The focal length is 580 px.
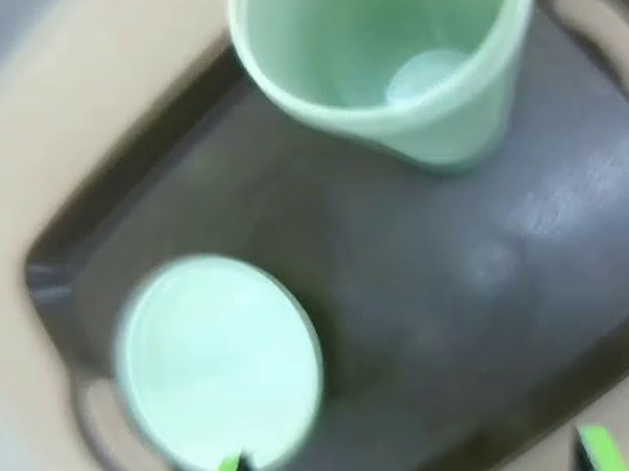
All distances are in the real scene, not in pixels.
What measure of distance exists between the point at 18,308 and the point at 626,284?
372 mm

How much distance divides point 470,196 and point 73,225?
0.238 metres

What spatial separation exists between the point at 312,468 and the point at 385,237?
13.5 cm

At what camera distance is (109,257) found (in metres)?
0.338

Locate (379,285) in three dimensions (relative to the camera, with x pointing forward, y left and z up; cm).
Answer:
(30.3, -3.4, -2.6)

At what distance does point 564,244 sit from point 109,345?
0.880 feet

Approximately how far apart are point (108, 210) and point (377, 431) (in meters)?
0.203

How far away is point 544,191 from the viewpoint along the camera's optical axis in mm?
287

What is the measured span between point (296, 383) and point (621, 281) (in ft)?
0.585

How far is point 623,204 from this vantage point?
0.279 metres

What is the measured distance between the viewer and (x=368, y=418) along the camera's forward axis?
30.3 centimetres

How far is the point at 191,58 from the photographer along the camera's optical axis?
12.97 inches

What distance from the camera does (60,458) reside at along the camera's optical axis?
347 millimetres

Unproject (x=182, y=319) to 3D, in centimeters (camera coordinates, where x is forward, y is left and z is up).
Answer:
(28.8, 6.7, -4.2)

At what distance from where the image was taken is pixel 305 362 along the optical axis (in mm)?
281

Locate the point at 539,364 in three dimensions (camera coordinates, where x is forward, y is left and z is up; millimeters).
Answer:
(283, -117, -68)

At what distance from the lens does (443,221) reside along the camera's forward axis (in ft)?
0.974

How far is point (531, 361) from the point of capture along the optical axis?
11.18 inches
